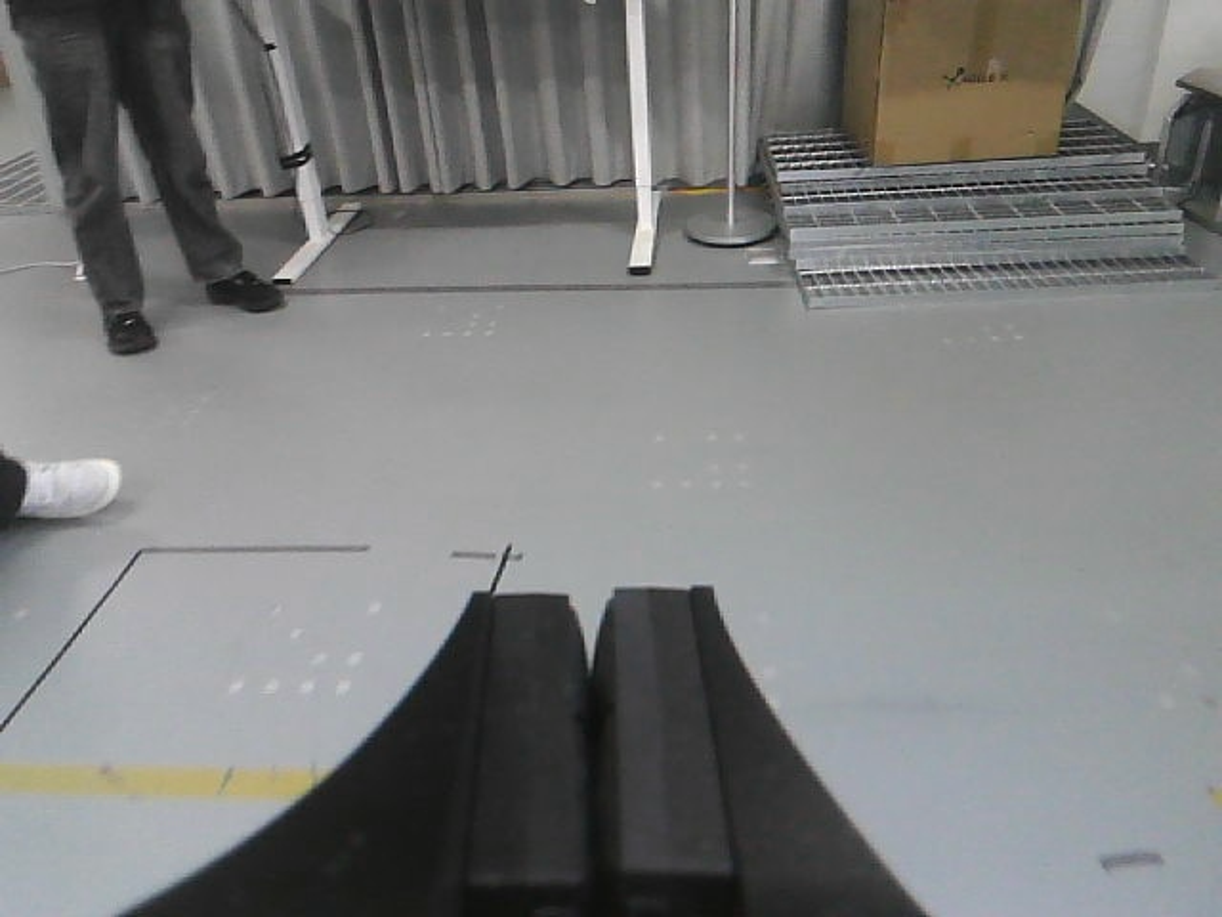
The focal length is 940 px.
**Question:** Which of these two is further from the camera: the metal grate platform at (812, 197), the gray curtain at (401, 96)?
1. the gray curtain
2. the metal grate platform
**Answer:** 1.

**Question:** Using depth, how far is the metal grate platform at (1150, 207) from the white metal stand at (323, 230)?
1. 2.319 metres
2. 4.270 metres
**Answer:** 1.

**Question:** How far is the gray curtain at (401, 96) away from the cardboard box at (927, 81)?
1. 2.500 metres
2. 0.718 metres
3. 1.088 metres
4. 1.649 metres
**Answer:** 4.

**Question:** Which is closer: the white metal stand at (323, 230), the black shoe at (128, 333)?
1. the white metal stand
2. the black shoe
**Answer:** 2.

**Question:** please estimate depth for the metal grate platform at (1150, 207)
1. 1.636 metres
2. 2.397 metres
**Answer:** 2.

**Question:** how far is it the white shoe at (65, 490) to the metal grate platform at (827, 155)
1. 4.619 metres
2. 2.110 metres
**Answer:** 2.

